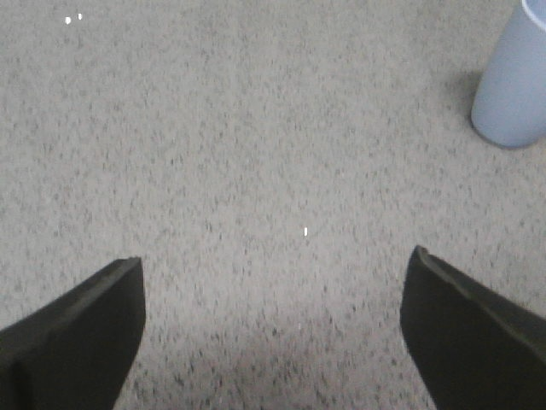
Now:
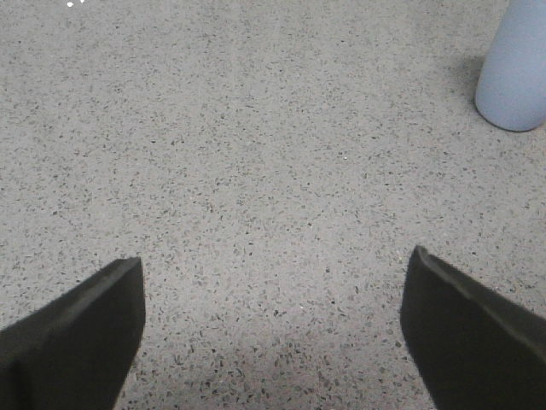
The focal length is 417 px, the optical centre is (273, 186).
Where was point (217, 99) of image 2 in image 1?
[216, 117]
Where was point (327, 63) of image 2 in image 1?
[324, 80]
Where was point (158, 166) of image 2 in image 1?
[157, 186]
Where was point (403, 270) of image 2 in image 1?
[400, 286]
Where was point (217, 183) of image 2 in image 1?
[216, 201]
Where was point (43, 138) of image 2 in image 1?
[43, 158]
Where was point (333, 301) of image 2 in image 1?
[331, 322]
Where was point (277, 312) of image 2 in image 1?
[276, 333]
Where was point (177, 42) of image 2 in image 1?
[176, 59]
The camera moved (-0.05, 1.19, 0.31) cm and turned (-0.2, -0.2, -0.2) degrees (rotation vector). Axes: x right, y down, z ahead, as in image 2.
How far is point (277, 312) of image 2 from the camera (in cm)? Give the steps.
Same point in image 1: (276, 333)
Lens distortion: small
With the camera's turn undone = (276, 333) rotated by (0.2, 0.2, 0.2) degrees = (277, 331)
Parallax in y = 331 − 312 = 19 px
Pixels from centre = 331 − 186 = 145 px
Depth = (focal length × move down − pixels from centre × move ahead) ÷ parallax = (417 × 1.19 − 145 × 0.31) ÷ 19 = (496.23 − 44.95) ÷ 19 = 451.28 ÷ 19 = 23.8 cm
